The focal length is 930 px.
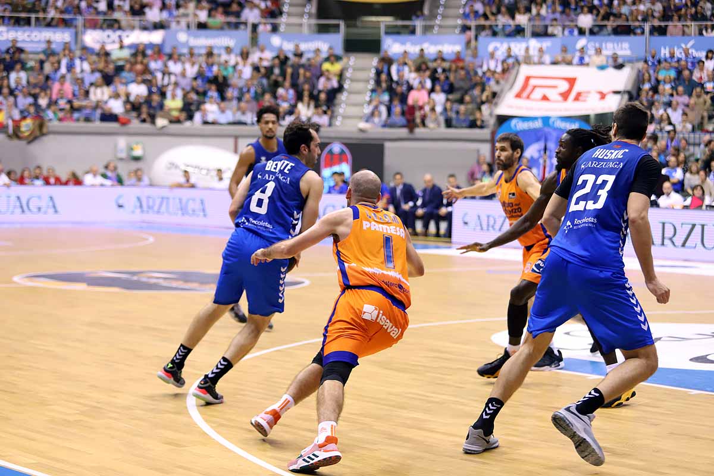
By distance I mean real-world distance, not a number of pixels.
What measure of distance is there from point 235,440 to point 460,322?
5157 mm

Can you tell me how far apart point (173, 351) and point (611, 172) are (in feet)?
15.5

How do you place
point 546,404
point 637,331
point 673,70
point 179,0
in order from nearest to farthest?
point 637,331 < point 546,404 < point 673,70 < point 179,0

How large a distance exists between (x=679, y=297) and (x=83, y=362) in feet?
26.5

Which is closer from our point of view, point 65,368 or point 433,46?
point 65,368

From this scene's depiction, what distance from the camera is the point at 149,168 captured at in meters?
27.7

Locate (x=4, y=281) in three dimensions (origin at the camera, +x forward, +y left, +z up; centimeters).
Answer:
(1303, 493, -61)

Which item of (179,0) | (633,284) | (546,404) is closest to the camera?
(546,404)

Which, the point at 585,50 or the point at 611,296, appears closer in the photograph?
the point at 611,296

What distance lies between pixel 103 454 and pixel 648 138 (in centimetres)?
1824

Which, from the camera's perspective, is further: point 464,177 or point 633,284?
point 464,177

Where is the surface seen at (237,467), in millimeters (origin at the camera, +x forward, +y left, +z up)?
(5113, 654, -1261)

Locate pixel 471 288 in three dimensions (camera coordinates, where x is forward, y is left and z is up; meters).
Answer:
(13.46, -1.65, -0.73)

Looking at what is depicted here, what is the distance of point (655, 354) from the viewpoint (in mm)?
5191

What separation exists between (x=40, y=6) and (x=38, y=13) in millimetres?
295

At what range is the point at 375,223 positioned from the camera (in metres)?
5.45

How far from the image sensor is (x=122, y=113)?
28.0 meters

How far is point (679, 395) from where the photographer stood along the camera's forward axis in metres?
7.09

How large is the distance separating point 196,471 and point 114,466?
474mm

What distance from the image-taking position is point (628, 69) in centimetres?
2355

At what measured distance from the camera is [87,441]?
5598mm

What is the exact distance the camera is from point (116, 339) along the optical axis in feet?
29.6

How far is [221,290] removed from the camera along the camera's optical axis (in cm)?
670
